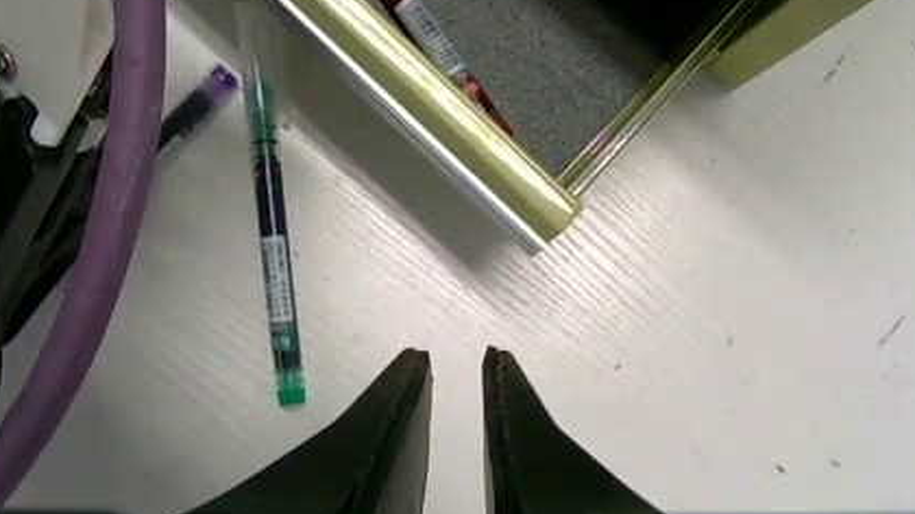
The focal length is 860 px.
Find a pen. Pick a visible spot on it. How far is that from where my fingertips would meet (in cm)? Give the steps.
Where the fingertips would meet: at (456, 371), depth ≈ 14.9 cm
Pen: at (258, 94), depth ≈ 30.0 cm
Forward = object depth - fingertip depth = 30.0 - 14.9 = 15.1 cm
Right of the fingertips ≈ -7.6 cm
Down from the fingertips ≈ -8.0 cm
Total distance = sqrt(forward^2 + right^2 + down^2) = sqrt(15.1^2 + (-7.6)^2 + (-8.0)^2) = 18.7 cm
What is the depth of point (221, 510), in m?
0.080
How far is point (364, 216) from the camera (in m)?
0.308
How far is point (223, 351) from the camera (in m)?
0.300
